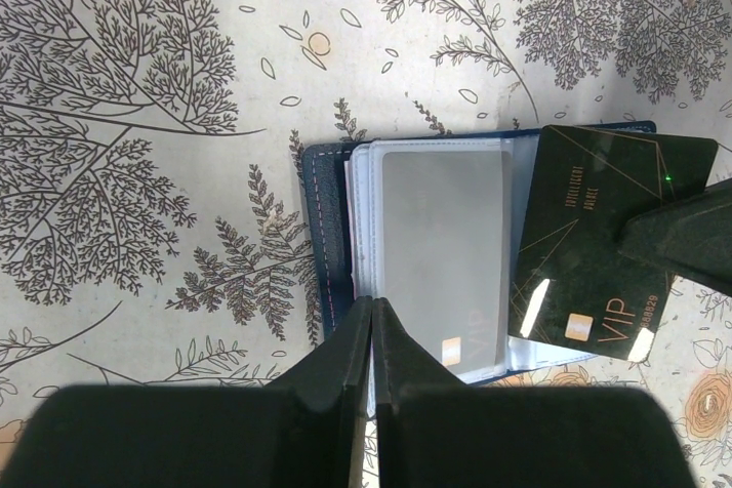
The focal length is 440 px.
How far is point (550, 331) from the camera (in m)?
0.173
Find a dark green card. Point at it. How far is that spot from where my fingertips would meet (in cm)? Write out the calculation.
Where the fingertips would meet: at (373, 306), depth ≈ 14.9 cm
Dark green card: at (586, 294), depth ≈ 16.5 cm
Forward = object depth - fingertip depth = 16.5 - 14.9 = 1.6 cm
Right of the fingertips ≈ 8.0 cm
Down from the fingertips ≈ -0.2 cm
Straight-line distance = sqrt(forward^2 + right^2 + down^2) = sqrt(1.6^2 + 8.0^2 + (-0.2)^2) = 8.2 cm
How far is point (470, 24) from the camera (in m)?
0.162
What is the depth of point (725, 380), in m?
0.244
